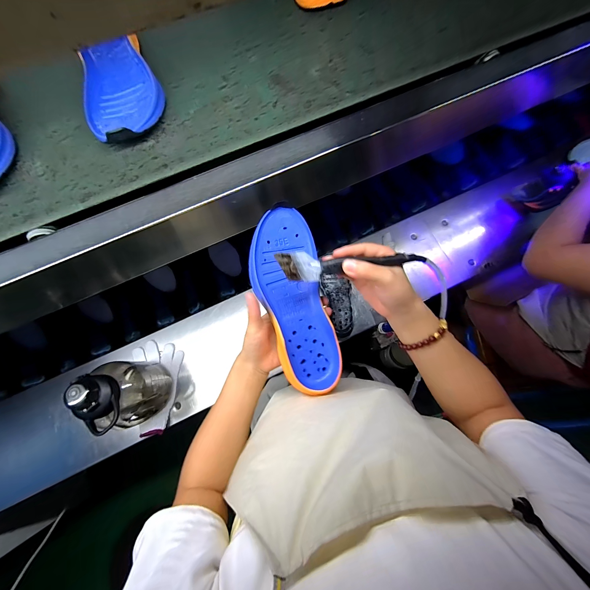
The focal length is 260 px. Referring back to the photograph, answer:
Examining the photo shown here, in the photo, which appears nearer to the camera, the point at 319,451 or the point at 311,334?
the point at 319,451

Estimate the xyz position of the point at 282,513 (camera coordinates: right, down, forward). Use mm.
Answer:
(-9, 167, 197)

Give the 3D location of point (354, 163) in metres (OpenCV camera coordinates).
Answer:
(0.184, -0.404, 0.792)

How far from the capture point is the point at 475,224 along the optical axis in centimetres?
78.9

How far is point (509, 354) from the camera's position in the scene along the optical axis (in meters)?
0.839

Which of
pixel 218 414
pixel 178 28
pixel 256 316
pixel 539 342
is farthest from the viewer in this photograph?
pixel 539 342

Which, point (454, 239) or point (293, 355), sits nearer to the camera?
point (293, 355)

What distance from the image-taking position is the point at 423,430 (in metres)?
0.231

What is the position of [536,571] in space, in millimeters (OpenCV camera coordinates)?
(136, 155, 145)

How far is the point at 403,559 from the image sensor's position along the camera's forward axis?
0.158 meters

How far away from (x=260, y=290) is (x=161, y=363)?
0.483 metres

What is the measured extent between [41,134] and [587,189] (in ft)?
3.315

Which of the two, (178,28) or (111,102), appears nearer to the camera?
(111,102)

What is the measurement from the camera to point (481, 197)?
0.801 metres

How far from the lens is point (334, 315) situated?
0.681m

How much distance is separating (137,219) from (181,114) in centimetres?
16.4

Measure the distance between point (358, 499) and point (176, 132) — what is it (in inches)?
17.29

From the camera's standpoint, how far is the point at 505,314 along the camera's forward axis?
2.676ft

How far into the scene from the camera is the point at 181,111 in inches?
13.71

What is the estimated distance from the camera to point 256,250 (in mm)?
331

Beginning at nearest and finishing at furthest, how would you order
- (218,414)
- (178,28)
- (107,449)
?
(218,414)
(178,28)
(107,449)

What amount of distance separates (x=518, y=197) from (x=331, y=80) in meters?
0.714

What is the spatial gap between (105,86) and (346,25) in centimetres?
35.4
